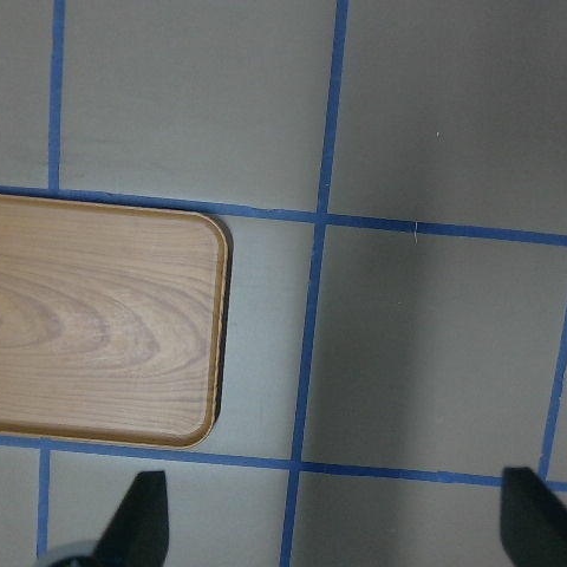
The fingertips would come level with the tray at <62, 314> after a forward move of 0.347 metres.
The side-to-side move that centers the gripper on the tray at <62, 314> is 0.222 metres to the left.
